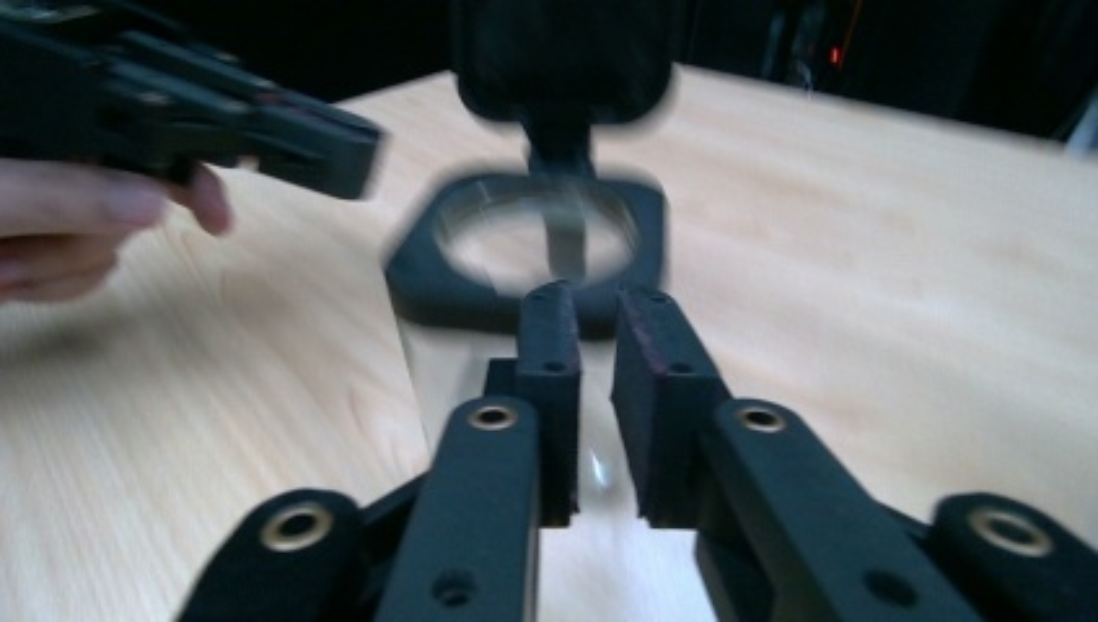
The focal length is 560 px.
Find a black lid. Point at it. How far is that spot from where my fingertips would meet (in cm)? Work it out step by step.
Where the fingertips would meet: at (592, 354), depth ≈ 11.2 cm
Black lid: at (558, 58), depth ≈ 17.5 cm
Ahead = object depth − fingertip depth = 17.5 − 11.2 = 6.3 cm
Right of the fingertips ≈ -0.5 cm
Down from the fingertips ≈ -8.8 cm
Total distance = √(ahead² + right² + down²) = √(6.3² + (-0.5)² + (-8.8)²) = 10.8 cm
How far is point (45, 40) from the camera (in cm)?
15.2
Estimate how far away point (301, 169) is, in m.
0.196
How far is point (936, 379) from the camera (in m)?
0.218
